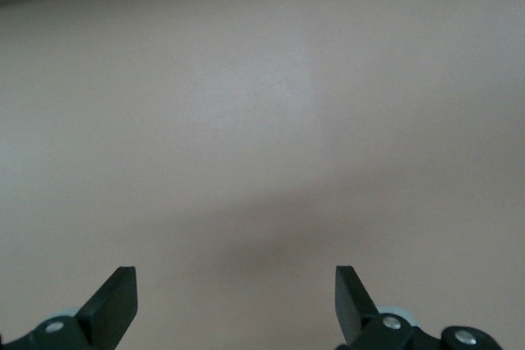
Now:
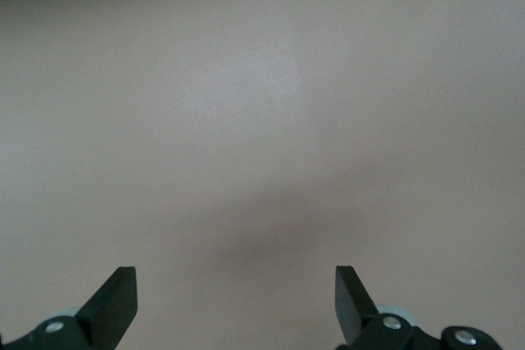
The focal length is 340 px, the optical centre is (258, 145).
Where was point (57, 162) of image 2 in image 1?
[67, 168]
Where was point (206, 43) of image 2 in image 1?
[221, 53]
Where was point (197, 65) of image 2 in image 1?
[211, 75]
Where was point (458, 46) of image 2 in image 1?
[473, 64]
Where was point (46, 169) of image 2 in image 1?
[56, 174]
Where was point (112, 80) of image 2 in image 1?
[125, 87]
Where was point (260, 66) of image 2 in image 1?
[274, 78]
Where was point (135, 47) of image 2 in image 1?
[150, 55]
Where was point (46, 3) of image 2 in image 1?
[63, 8]
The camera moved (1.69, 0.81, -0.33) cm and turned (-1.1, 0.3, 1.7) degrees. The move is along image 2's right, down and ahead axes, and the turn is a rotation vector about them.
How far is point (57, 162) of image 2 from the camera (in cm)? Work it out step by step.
In image 1: (67, 168)
Lens distortion: small
With the camera's turn undone = (67, 168) rotated by (1.1, -0.3, -1.7) degrees = (66, 167)
Disparity in x = 66 - 57 = 9 px, too small to triangulate
Estimated depth ≈ 57.3 cm
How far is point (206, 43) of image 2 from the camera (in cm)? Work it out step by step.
In image 1: (221, 53)
Lens distortion: small
With the camera's turn undone = (221, 53) rotated by (1.1, -0.3, -1.7) degrees = (216, 47)
Disparity in x = 216 - 206 = 10 px
Pixels from centre = 216 - 258 = -42 px
Depth = (focal length * move right - pixels from centre * move ahead) / disparity = (340 * 1.69 - (-42) * (-0.33)) / 10 = (574.6 - 13.86) / 10 = 560.74 / 10 = 56.1 cm
